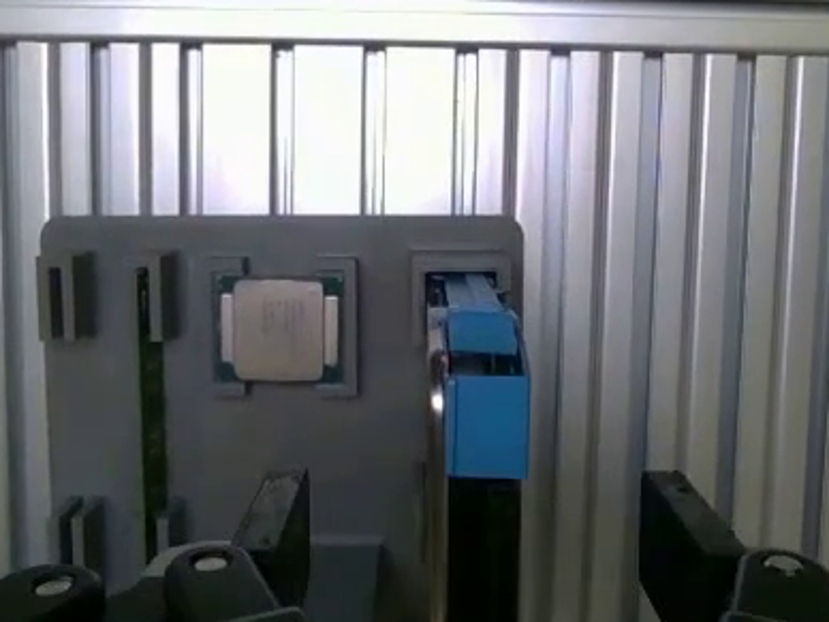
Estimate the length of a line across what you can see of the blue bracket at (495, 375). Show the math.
Real size ≈ 2.0 cm
Edge pixels: (448, 376), (527, 375)
Size in the image = √((527 - 448)² + (376 - 375)²) = 79 px
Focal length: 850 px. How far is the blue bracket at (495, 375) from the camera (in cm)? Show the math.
Distance = focal length · real size / size in the image = 850 · 2.0 / 79 = 21.5 cm
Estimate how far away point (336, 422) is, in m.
0.37
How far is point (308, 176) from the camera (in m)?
0.36
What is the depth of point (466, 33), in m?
0.36
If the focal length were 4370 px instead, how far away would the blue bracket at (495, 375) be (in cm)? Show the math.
Distance = focal length · real size / size in the image = 4370 · 2.0 / 79 = 110.6 cm
